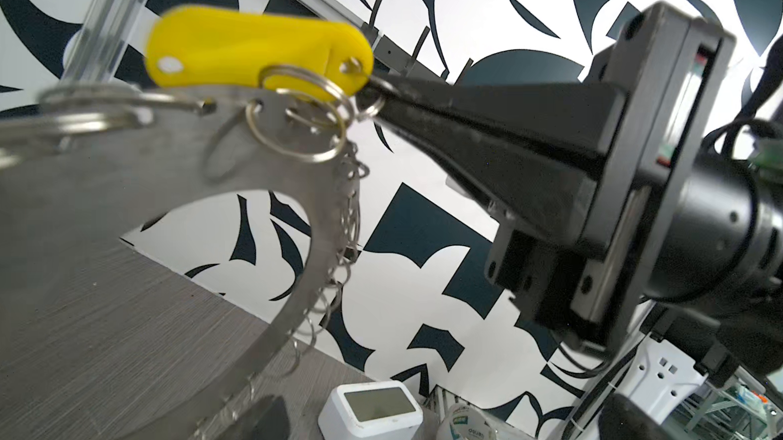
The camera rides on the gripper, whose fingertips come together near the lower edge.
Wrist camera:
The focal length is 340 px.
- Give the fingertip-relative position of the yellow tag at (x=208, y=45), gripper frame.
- 2 in to the left, then 3 in up, then 1 in forward
